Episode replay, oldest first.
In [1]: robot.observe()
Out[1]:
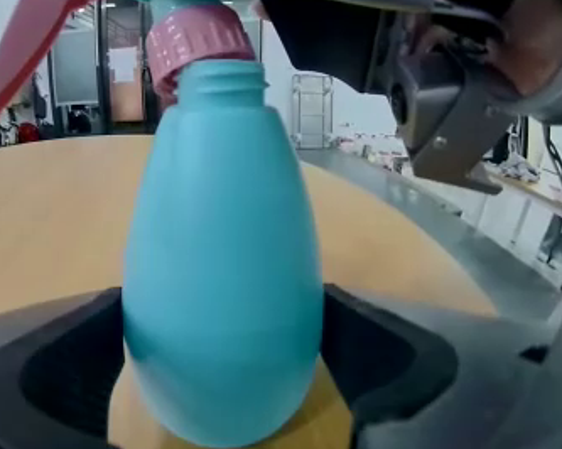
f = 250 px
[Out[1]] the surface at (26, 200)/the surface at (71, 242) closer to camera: the surface at (71, 242)
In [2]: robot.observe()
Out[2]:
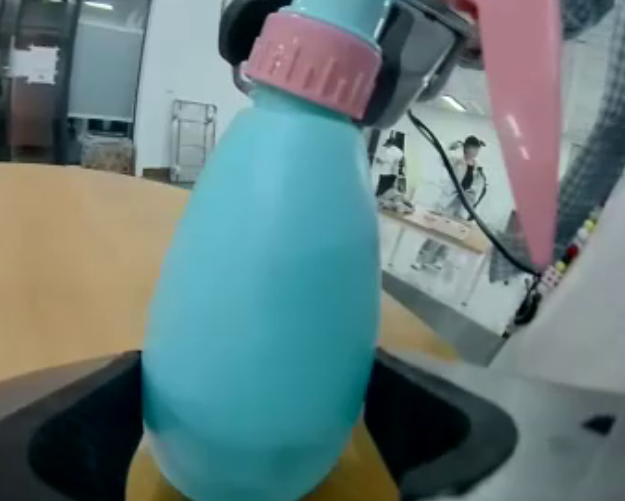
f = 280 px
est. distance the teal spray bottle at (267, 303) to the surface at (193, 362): 3 cm
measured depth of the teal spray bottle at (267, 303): 8 cm
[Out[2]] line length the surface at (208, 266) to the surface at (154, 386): 5 cm
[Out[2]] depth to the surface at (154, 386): 8 cm
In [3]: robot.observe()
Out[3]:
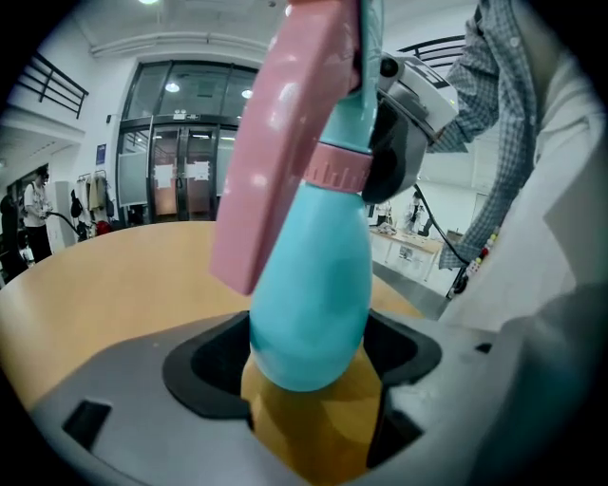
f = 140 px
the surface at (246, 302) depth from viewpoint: 16 cm
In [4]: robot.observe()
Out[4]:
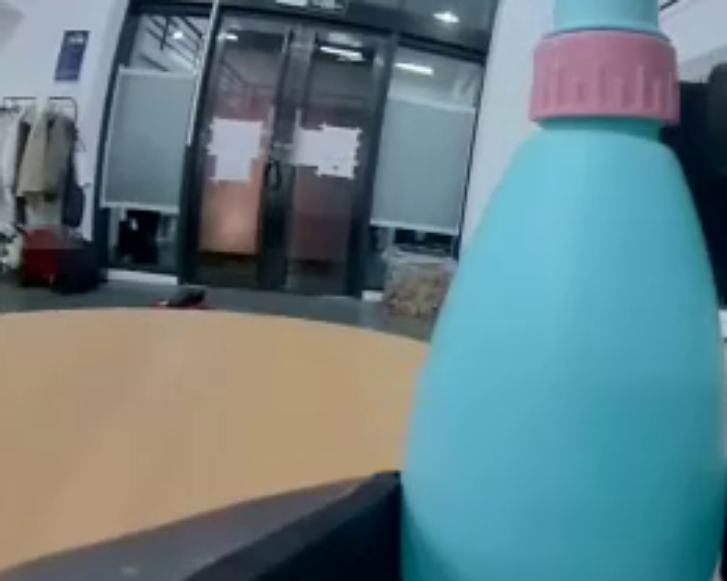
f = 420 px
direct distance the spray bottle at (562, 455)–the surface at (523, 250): 3 cm
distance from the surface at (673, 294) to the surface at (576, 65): 4 cm
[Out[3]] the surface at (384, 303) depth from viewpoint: 19 cm
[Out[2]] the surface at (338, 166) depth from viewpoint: 8 cm
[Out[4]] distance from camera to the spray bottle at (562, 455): 5 cm
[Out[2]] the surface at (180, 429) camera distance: 8 cm
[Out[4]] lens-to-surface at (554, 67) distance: 6 cm
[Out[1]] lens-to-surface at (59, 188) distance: 26 cm
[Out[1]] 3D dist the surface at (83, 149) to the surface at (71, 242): 41 cm
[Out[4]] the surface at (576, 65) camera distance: 6 cm
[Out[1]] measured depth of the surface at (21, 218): 18 cm
